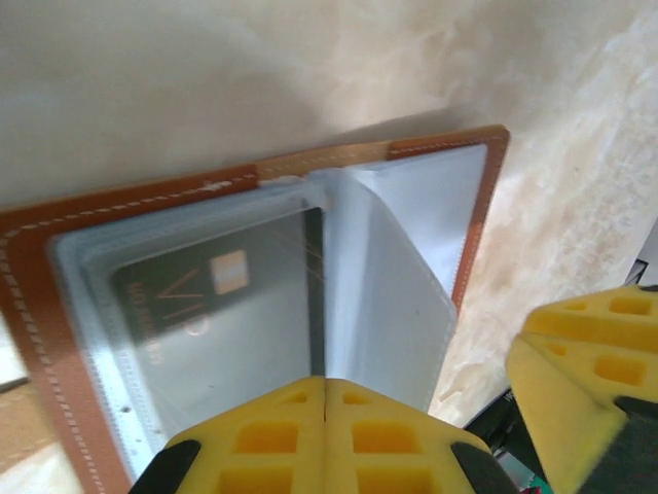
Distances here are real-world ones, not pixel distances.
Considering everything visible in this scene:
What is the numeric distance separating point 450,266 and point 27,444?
0.151 meters

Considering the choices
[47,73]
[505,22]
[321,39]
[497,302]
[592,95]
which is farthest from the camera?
[497,302]

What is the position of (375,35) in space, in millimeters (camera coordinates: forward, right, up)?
(108, 14, 58)

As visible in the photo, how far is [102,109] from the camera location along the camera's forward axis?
77 mm

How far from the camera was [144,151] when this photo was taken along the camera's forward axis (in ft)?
0.279

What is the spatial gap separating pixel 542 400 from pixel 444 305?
0.040 metres

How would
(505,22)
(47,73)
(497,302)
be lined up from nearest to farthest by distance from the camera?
(47,73) → (505,22) → (497,302)

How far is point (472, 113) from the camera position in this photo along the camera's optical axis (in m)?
0.150

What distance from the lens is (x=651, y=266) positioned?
523 millimetres

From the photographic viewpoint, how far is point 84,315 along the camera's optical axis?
85 mm

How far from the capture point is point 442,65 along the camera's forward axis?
0.129m

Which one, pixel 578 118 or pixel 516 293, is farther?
pixel 516 293

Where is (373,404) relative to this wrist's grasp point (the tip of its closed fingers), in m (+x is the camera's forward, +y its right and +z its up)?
(-0.017, 0.009, 0.005)

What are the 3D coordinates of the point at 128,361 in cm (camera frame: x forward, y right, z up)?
(9.5, -4.6, -2.6)

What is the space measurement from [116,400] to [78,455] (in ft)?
0.066

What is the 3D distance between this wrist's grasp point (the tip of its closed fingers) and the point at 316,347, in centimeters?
4.1

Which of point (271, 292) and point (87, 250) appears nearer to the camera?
point (87, 250)

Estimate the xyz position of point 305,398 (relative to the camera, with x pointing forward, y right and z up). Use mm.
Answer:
(81, -3, -30)

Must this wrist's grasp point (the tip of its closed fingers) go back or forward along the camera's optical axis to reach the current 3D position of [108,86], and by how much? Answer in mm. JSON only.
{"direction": "back", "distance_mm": 18}

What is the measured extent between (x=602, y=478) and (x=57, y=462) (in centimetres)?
13.5

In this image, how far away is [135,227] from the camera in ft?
0.274

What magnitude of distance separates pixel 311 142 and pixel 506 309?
21.3 centimetres

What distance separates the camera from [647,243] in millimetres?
482

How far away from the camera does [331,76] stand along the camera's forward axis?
4.14 inches

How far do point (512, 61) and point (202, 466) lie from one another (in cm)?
16.5

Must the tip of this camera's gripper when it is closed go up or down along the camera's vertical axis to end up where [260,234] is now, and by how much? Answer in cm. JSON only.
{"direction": "up", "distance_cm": 3.8}

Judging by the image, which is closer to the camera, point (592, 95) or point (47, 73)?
point (47, 73)
